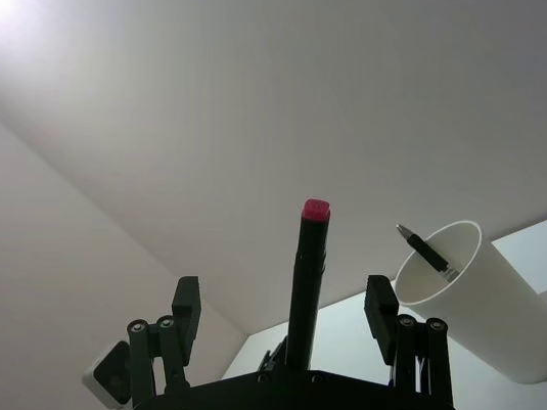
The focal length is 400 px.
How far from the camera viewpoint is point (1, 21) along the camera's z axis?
0.719 meters

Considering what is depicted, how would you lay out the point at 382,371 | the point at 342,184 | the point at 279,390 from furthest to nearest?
1. the point at 342,184
2. the point at 382,371
3. the point at 279,390

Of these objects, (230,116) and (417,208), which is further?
(230,116)

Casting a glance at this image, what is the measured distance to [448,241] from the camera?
0.358 m

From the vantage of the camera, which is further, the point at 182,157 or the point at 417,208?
the point at 182,157

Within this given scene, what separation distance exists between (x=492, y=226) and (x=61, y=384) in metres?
0.855

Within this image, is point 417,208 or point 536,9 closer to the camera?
point 536,9

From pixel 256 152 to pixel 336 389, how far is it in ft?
1.682

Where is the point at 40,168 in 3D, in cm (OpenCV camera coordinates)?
(-58.9, -9.3, 98.6)

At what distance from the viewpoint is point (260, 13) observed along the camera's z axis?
45.7 centimetres

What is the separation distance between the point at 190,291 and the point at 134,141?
65.6 cm

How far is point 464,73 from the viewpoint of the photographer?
0.394m

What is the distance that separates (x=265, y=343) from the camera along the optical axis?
92.6 centimetres

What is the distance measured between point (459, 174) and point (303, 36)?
23.8cm

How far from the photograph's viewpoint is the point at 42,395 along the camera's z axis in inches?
31.30

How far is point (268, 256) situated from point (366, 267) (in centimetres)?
20.2

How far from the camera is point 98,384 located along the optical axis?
32.4 centimetres

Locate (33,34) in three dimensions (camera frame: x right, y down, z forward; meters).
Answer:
(-0.432, -0.308, 0.696)

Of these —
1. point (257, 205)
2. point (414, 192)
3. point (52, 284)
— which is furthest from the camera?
point (52, 284)

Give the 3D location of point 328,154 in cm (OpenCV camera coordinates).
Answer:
(7.4, -6.7, 54.3)

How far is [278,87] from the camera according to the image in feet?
1.680

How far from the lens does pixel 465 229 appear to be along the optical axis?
33.8cm

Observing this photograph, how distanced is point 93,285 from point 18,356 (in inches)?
8.04
